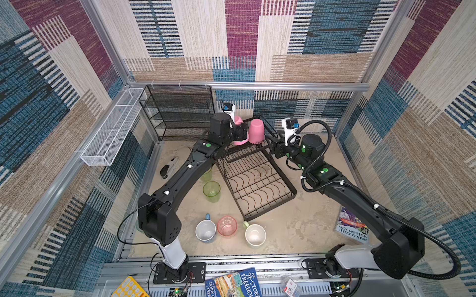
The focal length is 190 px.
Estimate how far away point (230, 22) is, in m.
0.762
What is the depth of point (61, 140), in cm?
59.8
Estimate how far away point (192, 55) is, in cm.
86.2
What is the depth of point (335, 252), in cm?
65.3
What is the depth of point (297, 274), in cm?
75.1
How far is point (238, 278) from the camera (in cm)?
71.3
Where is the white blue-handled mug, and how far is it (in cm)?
(205, 229), 82.9 cm
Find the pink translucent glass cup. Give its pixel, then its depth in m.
(227, 225), 0.862 m
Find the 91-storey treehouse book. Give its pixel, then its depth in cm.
(242, 283), 70.3 cm
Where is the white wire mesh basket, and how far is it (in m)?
(107, 138), 0.751 m
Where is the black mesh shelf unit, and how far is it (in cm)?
(159, 101), 104.9 cm
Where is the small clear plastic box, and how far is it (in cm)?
(289, 286), 70.0 cm
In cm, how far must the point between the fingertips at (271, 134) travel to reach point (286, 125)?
12.0
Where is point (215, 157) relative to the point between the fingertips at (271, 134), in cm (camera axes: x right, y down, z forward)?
-20.3, 9.0, -15.5
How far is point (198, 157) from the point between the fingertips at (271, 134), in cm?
32.4
